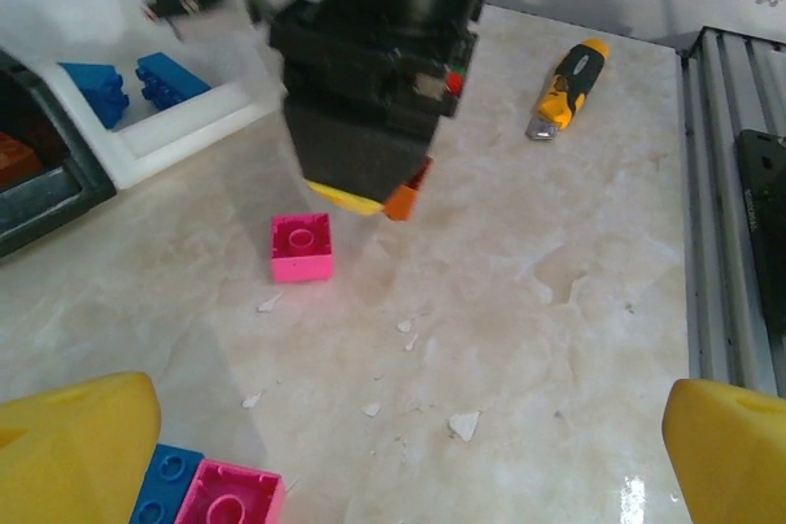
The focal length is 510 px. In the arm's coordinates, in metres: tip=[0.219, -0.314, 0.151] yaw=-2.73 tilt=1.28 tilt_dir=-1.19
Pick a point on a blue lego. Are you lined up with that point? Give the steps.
Blue lego: at (166, 485)
Going straight down, the gripper lands: below the picture
Gap right in the picture ~ -0.079 m
Gap up in the picture ~ 0.022 m
Picture right, in the arm's axes = (cos(yaw), sin(yaw)) = (cos(-2.73), sin(-2.73)) = (-0.916, -0.400)
Picture up, in the arm's axes = (-sin(yaw), cos(yaw)) = (0.400, -0.916)
Move = gap right * picture right + gap up * picture up = -0.079 * (-0.916, -0.400) + 0.022 * (0.400, -0.916) = (0.081, 0.011) m
Target = tip + move = (0.219, -0.314) + (0.081, 0.011) = (0.300, -0.303) m
Length of the move = sqrt(0.081**2 + 0.011**2) = 0.082 m
Lined up (within 0.02 m)? 0.082 >= 0.02, so no
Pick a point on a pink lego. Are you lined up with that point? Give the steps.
Pink lego: at (228, 501)
Going straight down, the gripper lands: below the picture
Gap right in the picture ~ -0.056 m
Gap up in the picture ~ 0.018 m
Picture right, in the arm's axes = (cos(yaw), sin(yaw)) = (cos(-2.73), sin(-2.73)) = (-0.916, -0.400)
Picture up, in the arm's axes = (-sin(yaw), cos(yaw)) = (0.400, -0.916)
Move = gap right * picture right + gap up * picture up = -0.056 * (-0.916, -0.400) + 0.018 * (0.400, -0.916) = (0.058, 0.006) m
Target = tip + move = (0.219, -0.314) + (0.058, 0.006) = (0.277, -0.308) m
Length of the move = sqrt(0.058**2 + 0.006**2) = 0.058 m
Lined up (within 0.02 m)? 0.058 >= 0.02, so no
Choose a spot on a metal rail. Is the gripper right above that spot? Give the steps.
Metal rail: at (729, 187)
Going straight down, the gripper lands: below the picture
Gap right in the picture ~ 0.242 m
Gap up in the picture ~ 0.238 m
Picture right, in the arm's axes = (cos(yaw), sin(yaw)) = (cos(-2.73), sin(-2.73)) = (-0.916, -0.400)
Picture up, in the arm's axes = (-sin(yaw), cos(yaw)) = (0.400, -0.916)
Move = gap right * picture right + gap up * picture up = 0.242 * (-0.916, -0.400) + 0.238 * (0.400, -0.916) = (-0.126, -0.315) m
Target = tip + move = (0.219, -0.314) + (-0.126, -0.315) = (0.093, -0.629) m
Length of the move = sqrt((-0.126)**2 + (-0.315)**2) = 0.339 m
Lined up (within 0.02 m)? 0.339 >= 0.02, so no
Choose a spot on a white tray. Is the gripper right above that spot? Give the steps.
White tray: at (169, 142)
Going straight down, the gripper lands: below the picture
Gap right in the picture ~ -0.135 m
Gap up in the picture ~ 0.202 m
Picture right, in the arm's axes = (cos(yaw), sin(yaw)) = (cos(-2.73), sin(-2.73)) = (-0.916, -0.400)
Picture up, in the arm's axes = (-sin(yaw), cos(yaw)) = (0.400, -0.916)
Move = gap right * picture right + gap up * picture up = -0.135 * (-0.916, -0.400) + 0.202 * (0.400, -0.916) = (0.204, -0.131) m
Target = tip + move = (0.219, -0.314) + (0.204, -0.131) = (0.423, -0.445) m
Length of the move = sqrt(0.204**2 + (-0.131)**2) = 0.242 m
Lined up (within 0.02 m)? 0.242 >= 0.02, so no
